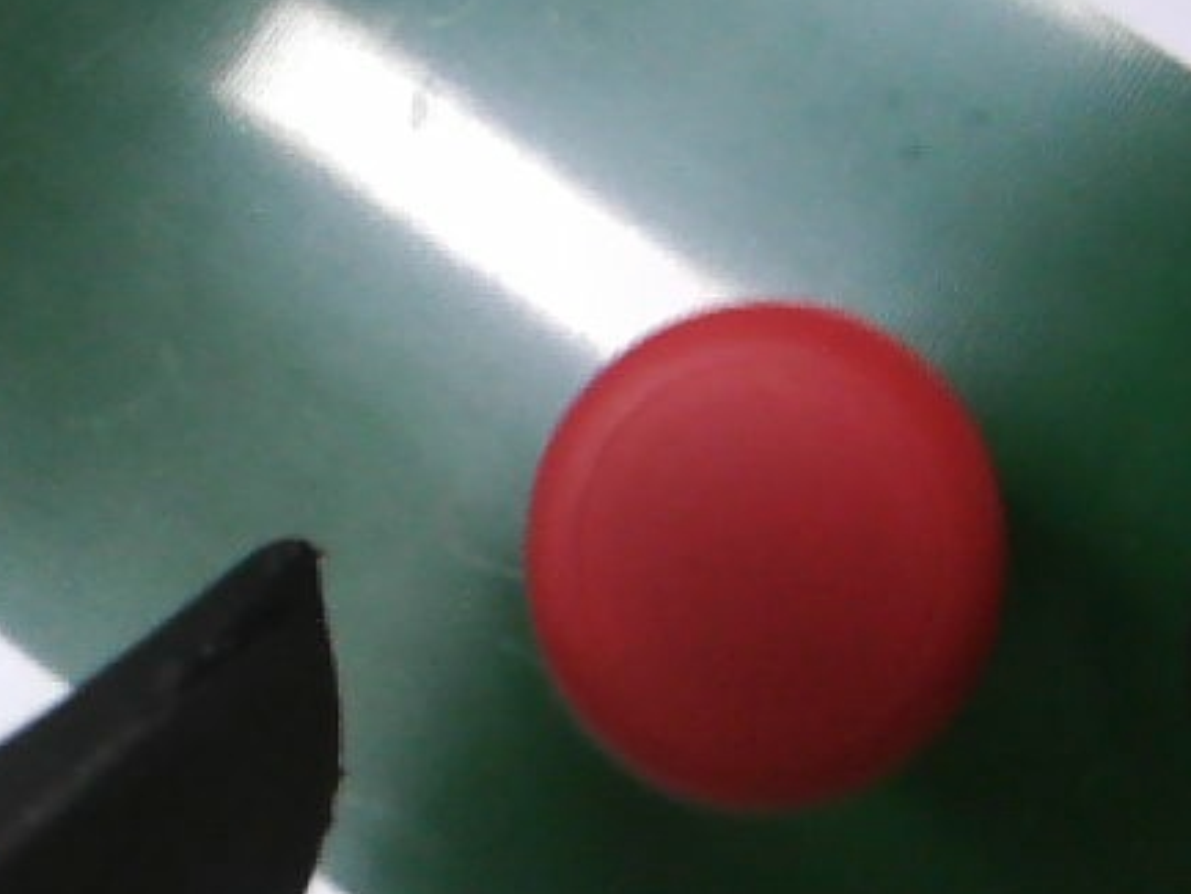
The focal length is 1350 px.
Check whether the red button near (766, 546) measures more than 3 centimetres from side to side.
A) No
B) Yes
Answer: B) Yes
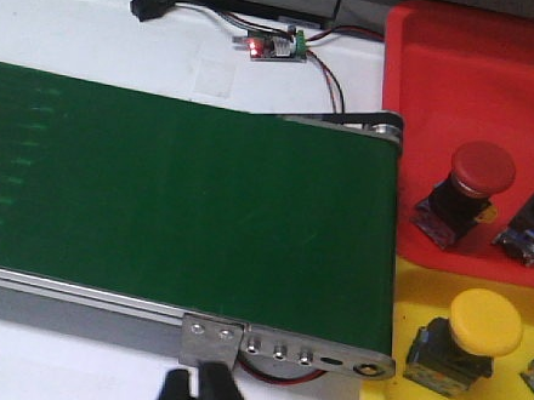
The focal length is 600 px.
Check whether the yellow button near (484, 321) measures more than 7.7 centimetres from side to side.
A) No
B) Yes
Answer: A) No
